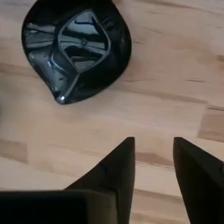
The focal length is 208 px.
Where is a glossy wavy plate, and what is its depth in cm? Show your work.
Position in the image: (77, 45)
Opposite edges: (32, 66), (120, 14)
Span in the image = √((120 − 32)² + (66 − 14)²) = 102 px
Physical span ≈ 8.6 cm
Depth = focal length × physical span / span in the image = 208 × 8.6 / 102 = 17.5 cm
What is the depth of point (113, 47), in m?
0.17
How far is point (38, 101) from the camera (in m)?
0.22
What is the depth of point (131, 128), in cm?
22.6
